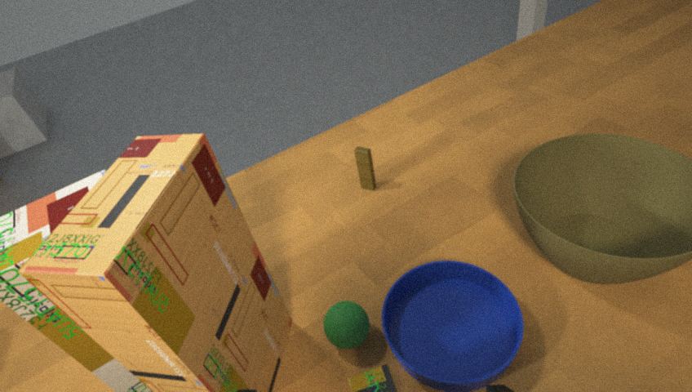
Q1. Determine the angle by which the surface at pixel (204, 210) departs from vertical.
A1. Around 0 degrees.

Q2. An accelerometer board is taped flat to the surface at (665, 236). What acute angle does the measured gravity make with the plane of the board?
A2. Around 30 degrees.

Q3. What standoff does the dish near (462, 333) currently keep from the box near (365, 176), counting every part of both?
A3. Around 152 mm.

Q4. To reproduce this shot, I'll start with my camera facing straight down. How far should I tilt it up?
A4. Around 48 degrees.

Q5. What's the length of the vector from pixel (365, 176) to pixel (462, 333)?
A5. Around 231 mm.

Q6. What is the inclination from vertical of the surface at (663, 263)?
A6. Around 9 degrees.

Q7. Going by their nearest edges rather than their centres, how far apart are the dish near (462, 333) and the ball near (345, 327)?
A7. Around 12 mm.

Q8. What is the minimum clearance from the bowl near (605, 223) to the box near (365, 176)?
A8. Around 172 mm.

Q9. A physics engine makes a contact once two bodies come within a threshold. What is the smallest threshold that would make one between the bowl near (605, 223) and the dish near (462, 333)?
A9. Around 47 mm.

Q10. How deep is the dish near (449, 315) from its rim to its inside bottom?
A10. Around 21 mm.

